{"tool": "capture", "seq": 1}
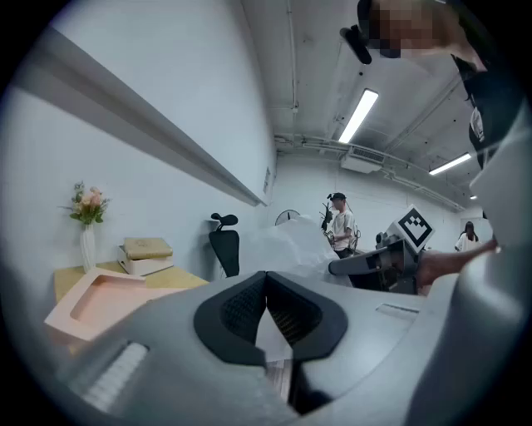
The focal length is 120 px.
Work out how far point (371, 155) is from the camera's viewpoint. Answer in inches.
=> 99.4
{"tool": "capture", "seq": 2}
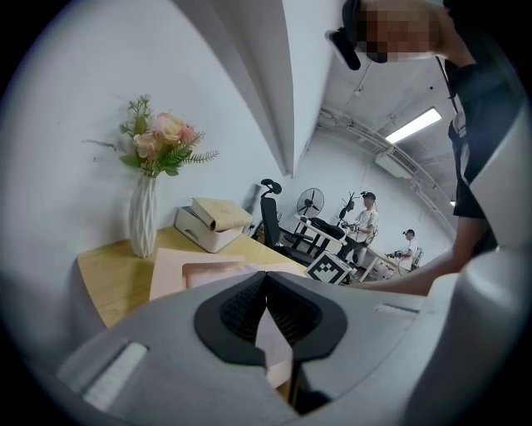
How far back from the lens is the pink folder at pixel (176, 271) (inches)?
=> 8.4
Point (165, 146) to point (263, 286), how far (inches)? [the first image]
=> 36.8
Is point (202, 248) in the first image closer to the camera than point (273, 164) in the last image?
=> Yep.
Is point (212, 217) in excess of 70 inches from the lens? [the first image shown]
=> Nope.
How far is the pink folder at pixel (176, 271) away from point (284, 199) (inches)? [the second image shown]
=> 129.2
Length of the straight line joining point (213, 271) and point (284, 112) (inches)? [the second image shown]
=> 35.7
